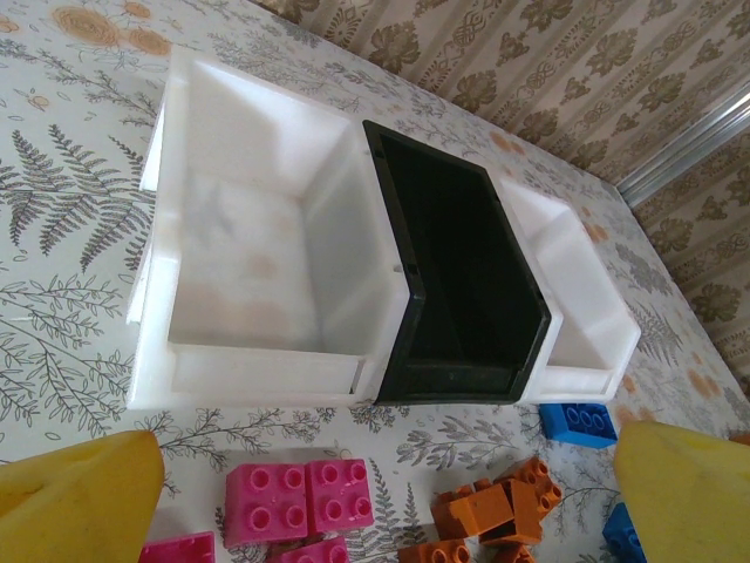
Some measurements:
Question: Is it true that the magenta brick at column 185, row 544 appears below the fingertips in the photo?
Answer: Yes.

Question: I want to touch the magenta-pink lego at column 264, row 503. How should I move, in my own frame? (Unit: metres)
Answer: Left: 0.052 m / down: 0.102 m / forward: 0.067 m.

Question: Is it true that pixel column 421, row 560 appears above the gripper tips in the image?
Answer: No.

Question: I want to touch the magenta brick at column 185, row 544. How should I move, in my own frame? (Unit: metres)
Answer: Left: 0.076 m / down: 0.094 m / forward: 0.042 m.

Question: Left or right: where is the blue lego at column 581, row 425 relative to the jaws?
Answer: Right.

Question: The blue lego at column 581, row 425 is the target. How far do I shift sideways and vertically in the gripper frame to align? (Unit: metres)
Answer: Right: 0.157 m / down: 0.186 m.

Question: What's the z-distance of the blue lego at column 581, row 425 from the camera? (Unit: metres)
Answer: 0.358 m.

